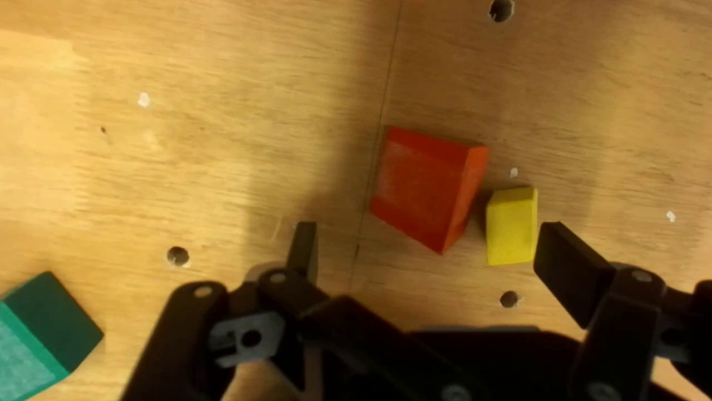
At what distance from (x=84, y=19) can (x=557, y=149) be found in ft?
0.661

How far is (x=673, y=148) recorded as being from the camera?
0.187 metres

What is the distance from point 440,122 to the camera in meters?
0.177

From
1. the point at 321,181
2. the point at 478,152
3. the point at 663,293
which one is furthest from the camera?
the point at 321,181

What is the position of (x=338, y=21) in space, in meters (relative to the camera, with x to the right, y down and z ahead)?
(-0.008, -0.073, 0.163)

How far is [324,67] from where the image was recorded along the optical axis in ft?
0.549

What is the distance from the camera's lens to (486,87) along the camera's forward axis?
0.571 feet

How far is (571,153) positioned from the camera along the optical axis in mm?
184

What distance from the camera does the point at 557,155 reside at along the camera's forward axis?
184 mm

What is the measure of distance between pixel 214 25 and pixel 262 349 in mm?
124

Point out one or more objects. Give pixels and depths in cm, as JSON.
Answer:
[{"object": "yellow block", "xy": [510, 229], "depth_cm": 17.1}, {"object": "red block", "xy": [425, 186], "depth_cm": 15.6}]

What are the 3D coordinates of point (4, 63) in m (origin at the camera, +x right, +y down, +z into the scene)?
(-0.137, -0.054, 0.158)

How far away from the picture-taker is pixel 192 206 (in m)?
0.179

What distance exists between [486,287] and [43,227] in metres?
0.202

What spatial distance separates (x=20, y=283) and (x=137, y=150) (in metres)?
0.083

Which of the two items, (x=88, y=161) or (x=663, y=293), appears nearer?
(x=663, y=293)

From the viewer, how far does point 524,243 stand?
17.3cm
